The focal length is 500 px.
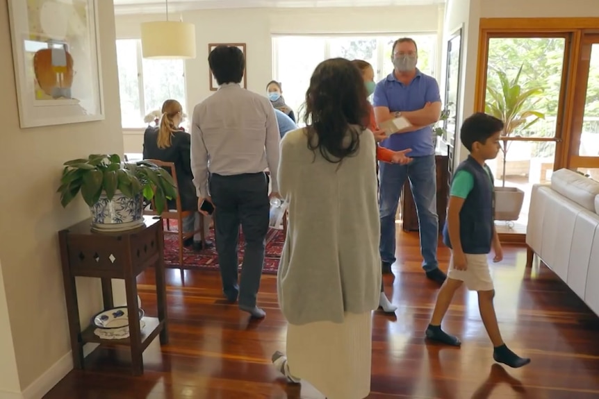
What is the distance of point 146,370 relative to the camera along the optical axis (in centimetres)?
235

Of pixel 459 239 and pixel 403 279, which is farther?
pixel 403 279

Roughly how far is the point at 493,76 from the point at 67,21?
11.5 ft

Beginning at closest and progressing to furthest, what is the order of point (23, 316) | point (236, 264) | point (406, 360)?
point (23, 316)
point (406, 360)
point (236, 264)

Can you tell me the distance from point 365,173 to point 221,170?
123cm

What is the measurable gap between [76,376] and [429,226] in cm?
226

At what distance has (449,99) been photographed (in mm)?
5051

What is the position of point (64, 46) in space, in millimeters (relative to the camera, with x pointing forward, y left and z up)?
(2152, 1013, 663)

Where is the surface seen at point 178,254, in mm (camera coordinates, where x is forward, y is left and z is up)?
(3941, 953, -434)

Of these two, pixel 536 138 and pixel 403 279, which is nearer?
pixel 403 279

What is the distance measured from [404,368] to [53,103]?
196 centimetres

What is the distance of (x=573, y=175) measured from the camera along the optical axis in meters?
3.26

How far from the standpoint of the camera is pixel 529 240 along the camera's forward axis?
3.65 meters

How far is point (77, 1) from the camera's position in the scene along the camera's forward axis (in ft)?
7.32

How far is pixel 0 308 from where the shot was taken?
6.38 ft

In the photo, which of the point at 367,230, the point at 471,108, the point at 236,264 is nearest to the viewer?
the point at 367,230

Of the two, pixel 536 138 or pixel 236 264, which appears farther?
pixel 536 138

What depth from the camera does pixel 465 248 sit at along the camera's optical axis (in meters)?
2.29

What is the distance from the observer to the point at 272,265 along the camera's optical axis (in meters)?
3.73

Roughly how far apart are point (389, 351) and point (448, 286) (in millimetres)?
439

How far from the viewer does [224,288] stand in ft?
10.1

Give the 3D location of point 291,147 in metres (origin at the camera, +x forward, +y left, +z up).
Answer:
(1.58, 0.03, 0.17)

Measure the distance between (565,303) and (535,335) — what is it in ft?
1.83
